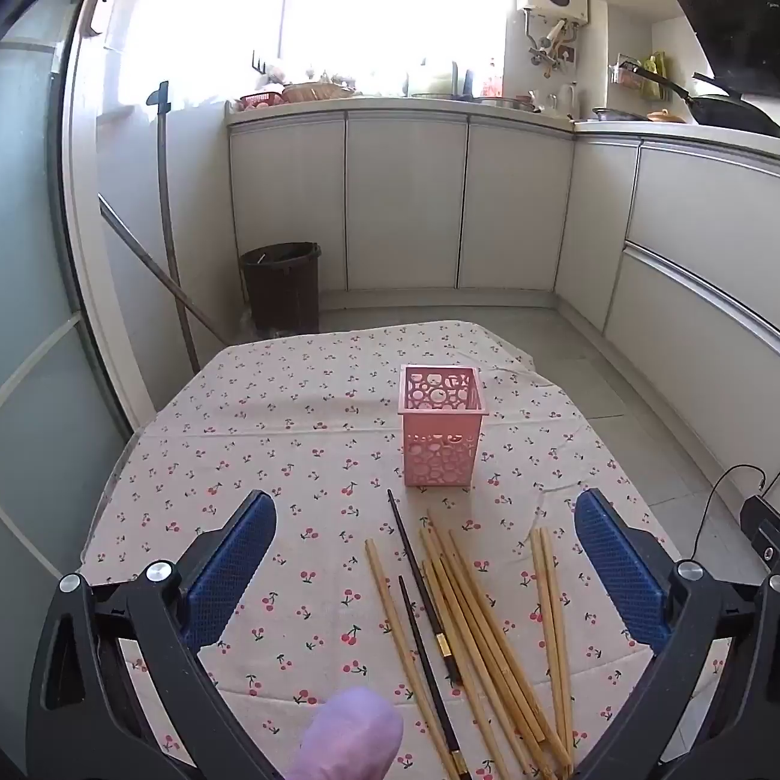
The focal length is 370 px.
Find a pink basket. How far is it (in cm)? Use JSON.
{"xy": [445, 448], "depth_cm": 33.8}
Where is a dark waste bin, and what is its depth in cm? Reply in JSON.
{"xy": [278, 272], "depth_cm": 93.1}
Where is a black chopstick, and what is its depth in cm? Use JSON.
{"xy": [419, 581], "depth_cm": 28.2}
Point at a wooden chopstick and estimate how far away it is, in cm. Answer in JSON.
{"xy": [398, 638], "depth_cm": 23.9}
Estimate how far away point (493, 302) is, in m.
1.40
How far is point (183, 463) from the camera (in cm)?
36.7
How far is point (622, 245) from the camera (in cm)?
92.4
